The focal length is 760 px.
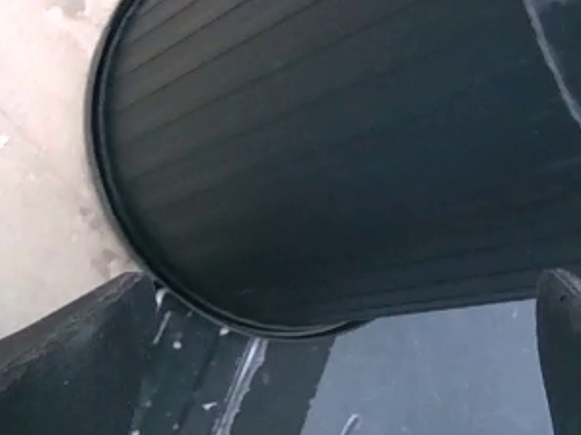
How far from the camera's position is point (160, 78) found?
0.33 metres

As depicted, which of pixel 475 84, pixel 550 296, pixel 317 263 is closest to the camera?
pixel 550 296

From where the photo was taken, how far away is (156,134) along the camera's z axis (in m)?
0.34

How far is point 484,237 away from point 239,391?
0.23 m

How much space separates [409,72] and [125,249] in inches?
8.76

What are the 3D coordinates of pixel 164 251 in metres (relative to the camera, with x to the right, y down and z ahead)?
(-0.059, 0.016, 0.373)

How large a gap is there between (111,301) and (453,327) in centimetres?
42.3

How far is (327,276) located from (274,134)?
67 millimetres

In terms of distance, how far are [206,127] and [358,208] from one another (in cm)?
7.8

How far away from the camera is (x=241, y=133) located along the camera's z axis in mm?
284

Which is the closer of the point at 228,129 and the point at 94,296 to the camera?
the point at 94,296

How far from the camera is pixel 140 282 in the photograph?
0.480 feet

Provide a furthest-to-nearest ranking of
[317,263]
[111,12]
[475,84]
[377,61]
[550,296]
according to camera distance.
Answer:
1. [111,12]
2. [317,263]
3. [377,61]
4. [475,84]
5. [550,296]

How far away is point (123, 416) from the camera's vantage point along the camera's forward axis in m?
0.14

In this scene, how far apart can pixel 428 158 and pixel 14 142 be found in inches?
8.97

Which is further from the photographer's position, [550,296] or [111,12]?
[111,12]

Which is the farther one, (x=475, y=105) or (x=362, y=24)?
(x=362, y=24)

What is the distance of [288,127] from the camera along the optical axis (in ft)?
0.86

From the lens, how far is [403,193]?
23.7cm

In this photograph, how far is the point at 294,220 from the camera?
0.934 feet

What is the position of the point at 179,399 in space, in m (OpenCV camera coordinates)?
(-0.055, 0.092, 0.402)

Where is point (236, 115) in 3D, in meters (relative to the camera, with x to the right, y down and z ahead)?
(-0.020, -0.038, 0.285)

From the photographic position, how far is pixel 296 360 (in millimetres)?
443
